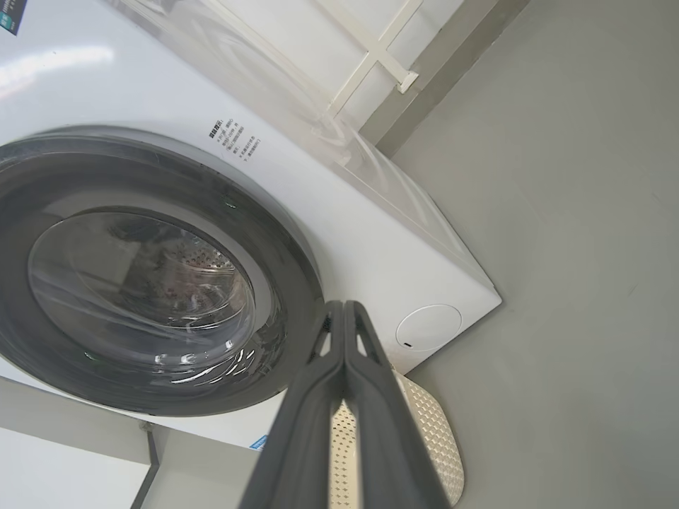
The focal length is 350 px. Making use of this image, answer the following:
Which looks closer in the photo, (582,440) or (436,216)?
(582,440)

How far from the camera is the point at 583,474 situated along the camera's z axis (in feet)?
1.147

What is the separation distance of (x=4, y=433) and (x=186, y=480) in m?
0.647

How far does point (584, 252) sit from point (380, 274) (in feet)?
0.885

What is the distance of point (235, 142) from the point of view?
339 millimetres

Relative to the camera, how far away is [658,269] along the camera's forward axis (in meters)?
0.380

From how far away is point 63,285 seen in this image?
1.450 ft

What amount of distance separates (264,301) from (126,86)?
0.262 meters

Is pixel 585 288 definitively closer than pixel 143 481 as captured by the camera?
Yes

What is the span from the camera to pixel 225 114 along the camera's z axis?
12.83 inches

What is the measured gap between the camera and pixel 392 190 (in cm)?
49.4

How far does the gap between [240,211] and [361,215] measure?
0.438 ft

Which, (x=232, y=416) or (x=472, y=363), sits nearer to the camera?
(x=472, y=363)

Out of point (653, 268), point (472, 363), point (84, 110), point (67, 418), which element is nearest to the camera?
point (84, 110)

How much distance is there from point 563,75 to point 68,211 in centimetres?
83.4

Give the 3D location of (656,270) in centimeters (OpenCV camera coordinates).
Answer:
(35.0, 1.8, 38.2)

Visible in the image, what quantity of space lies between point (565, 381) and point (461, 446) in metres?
0.162

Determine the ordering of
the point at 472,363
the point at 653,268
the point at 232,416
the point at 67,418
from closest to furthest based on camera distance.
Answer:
the point at 653,268
the point at 472,363
the point at 232,416
the point at 67,418

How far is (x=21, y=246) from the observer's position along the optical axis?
0.371m

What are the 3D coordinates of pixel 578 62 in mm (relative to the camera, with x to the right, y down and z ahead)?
(448, -361, 644)

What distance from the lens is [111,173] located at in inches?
12.35

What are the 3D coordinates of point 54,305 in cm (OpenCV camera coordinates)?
(-38.4, 6.9, 45.1)

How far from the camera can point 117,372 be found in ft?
1.716
